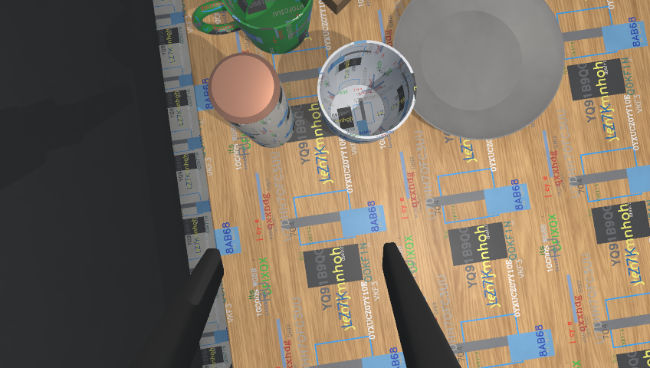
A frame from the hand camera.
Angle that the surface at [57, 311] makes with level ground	90 deg
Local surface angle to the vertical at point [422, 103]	65 deg
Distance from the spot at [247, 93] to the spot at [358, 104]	15.9 centimetres
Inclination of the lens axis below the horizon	88 deg
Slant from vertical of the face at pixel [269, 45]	7 deg
